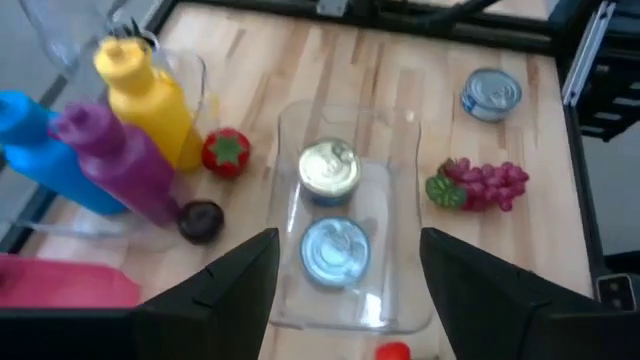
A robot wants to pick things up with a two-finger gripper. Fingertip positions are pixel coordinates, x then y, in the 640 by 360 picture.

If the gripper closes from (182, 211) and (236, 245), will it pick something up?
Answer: No

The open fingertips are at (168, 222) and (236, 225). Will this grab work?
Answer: No

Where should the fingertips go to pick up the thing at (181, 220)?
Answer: [[181, 247], [229, 205]]

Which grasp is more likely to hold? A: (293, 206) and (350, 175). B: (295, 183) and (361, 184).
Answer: B

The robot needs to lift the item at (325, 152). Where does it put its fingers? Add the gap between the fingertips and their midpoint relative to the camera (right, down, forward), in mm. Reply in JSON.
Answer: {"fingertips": [[295, 179], [361, 180]], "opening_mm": 90, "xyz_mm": [8, -4, 447]}

